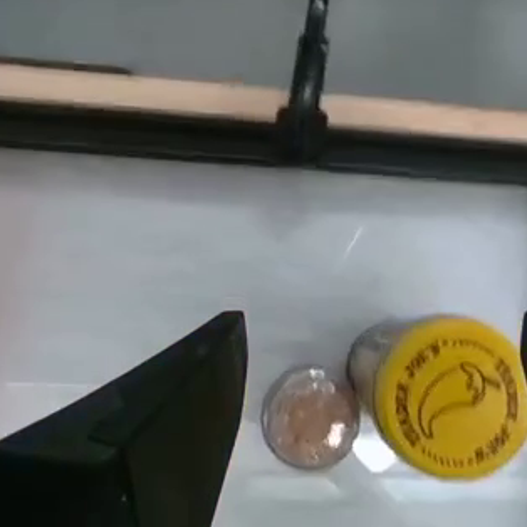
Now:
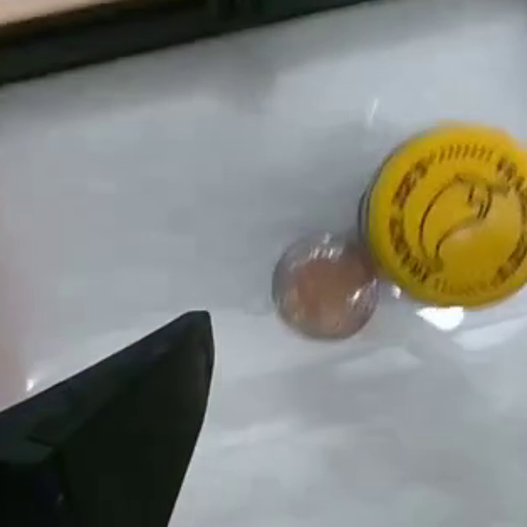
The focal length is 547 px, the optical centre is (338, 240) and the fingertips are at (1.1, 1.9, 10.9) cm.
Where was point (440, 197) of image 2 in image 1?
[445, 377]
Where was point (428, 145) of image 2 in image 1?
[444, 331]
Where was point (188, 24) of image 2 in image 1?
[251, 152]
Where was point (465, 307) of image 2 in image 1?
[439, 477]
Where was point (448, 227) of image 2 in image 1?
[445, 404]
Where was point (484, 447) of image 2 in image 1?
out of view
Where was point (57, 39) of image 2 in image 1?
[132, 130]
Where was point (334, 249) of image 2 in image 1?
[328, 387]
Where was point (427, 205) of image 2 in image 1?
[431, 381]
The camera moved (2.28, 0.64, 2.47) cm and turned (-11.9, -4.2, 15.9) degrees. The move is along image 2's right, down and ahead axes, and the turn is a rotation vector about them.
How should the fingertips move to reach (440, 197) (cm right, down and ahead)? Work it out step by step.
Match in image 1: (445, 377)
Lens distortion: small
With the camera's turn undone = (445, 377) rotated by (11.9, 4.2, -15.9) degrees = (502, 224)
Shift in x = 502 - 440 = 62 px
Pixels from centre = 502 - 338 = 164 px
Depth = (focal length * move right - pixels from centre * move ahead) / shift = (547 * 2.28 - 164 * 2.47) / 62 = (1247.16 - 405.08) / 62 = 842.08 / 62 = 13.6 cm
Right of the camera = (x - centre x) * depth / focal length = (440 - 338) * 13.6 / 547 = 2.5 cm
Down from the camera = (y - centre y) * depth / focal length = (197 - 240) * 13.6 / 547 = -1.1 cm
From the fingertips = (right, down, depth) - fingertips = (2.5, -1.1, 13.6) - (1.1, 1.9, 10.9) = (1.4, -3.0, 2.7) cm
If I closed now, would that point be between the fingertips? no
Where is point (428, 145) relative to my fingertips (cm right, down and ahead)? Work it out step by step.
Match in image 1: (444, 331)
Lens distortion: small
With the camera's turn undone = (444, 331) rotated by (11.9, 4.2, -15.9) degrees = (490, 180)
Shift in x = 490 - 428 = 62 px
Pixels from centre = 490 - 338 = 152 px
Depth = (focal length * move right - pixels from centre * move ahead) / shift = (547 * 2.28 - 152 * 2.47) / 62 = (1247.16 - 375.44) / 62 = 871.72 / 62 = 14.1 cm
Right of the camera = (x - centre x) * depth / focal length = (428 - 338) * 14.1 / 547 = 2.3 cm
Down from the camera = (y - centre y) * depth / focal length = (145 - 240) * 14.1 / 547 = -2.4 cm
From the fingertips = (right, down, depth) - fingertips = (2.3, -2.4, 14.1) - (1.1, 1.9, 10.9) = (1.2, -4.3, 3.2) cm
If I closed now, would that point be between the fingertips? no
